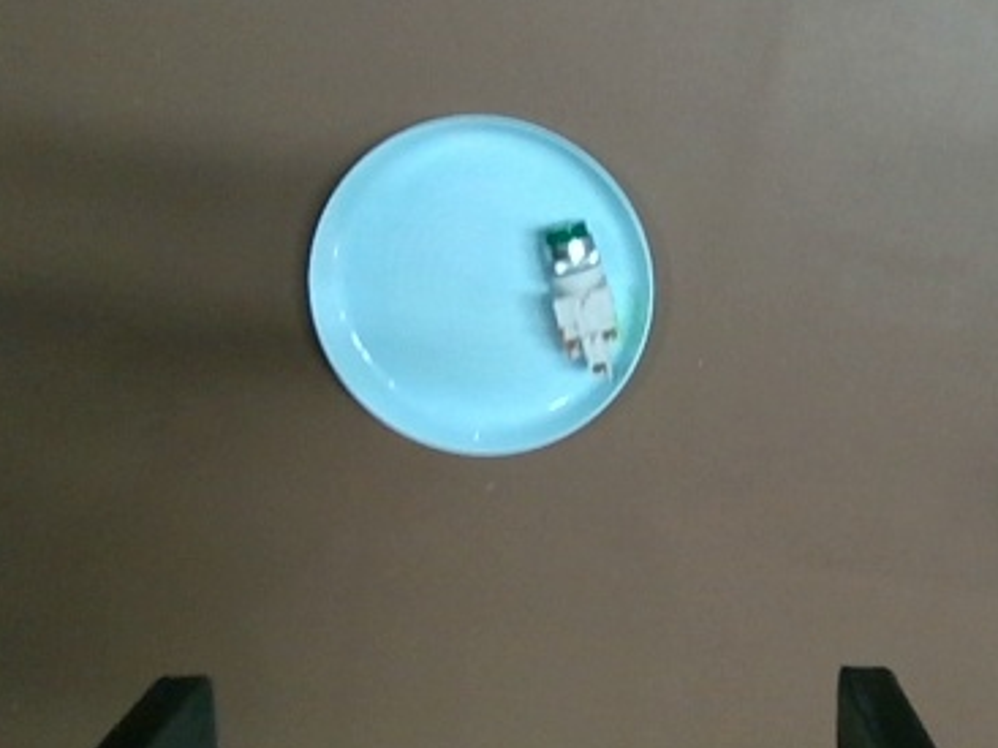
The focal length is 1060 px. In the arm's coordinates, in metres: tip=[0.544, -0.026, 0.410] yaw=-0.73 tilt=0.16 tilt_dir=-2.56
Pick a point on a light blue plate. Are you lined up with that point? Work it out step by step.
Light blue plate: at (431, 265)
Spot straight below the gripper: (610, 228)
Gap right in the image ≈ -0.097 m
Gap up in the image ≈ -0.019 m
Image right, in the arm's axes = (cos(yaw), sin(yaw)) = (cos(-0.73), sin(-0.73)) = (0.745, -0.667)
Image up, in the arm's axes = (-sin(yaw), cos(yaw)) = (0.667, 0.745)
Move = gap right × image right + gap up × image up = -0.097 × (0.745, -0.667) + (-0.019) × (0.667, 0.745) = (-0.085, 0.051) m
Target = tip + move = (0.544, -0.026) + (-0.085, 0.051) = (0.459, 0.025) m
Length of the move = √((-0.085)² + 0.051²) = 0.099 m
Lined up (within 0.02 m)? 0.099 ≥ 0.02, so no
